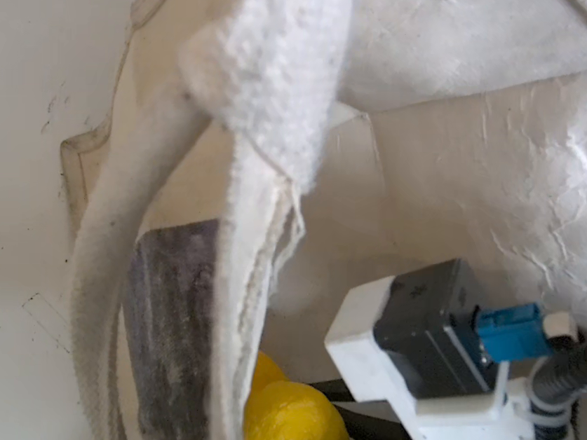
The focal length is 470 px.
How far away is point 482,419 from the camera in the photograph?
14.9cm

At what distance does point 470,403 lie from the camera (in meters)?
0.15

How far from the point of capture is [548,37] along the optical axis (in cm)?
18.6

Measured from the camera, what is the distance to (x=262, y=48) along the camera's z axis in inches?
2.66

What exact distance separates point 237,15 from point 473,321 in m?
0.12

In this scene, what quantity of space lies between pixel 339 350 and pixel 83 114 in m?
0.27

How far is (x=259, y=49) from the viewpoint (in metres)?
0.07

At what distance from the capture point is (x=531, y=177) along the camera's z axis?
232mm

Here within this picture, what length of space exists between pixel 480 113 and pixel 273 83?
0.632ft

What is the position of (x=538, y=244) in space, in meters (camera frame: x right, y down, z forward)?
(0.116, 0.013, 0.244)

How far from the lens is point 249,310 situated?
0.07 m

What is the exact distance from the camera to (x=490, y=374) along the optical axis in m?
0.15

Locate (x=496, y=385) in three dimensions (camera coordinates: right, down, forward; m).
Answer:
(0.063, 0.049, 0.154)

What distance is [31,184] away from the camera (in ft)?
0.99

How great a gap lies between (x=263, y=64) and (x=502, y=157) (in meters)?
0.20

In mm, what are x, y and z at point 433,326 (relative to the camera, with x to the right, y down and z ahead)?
(40, 30, 144)

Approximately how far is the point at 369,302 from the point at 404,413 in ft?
0.12
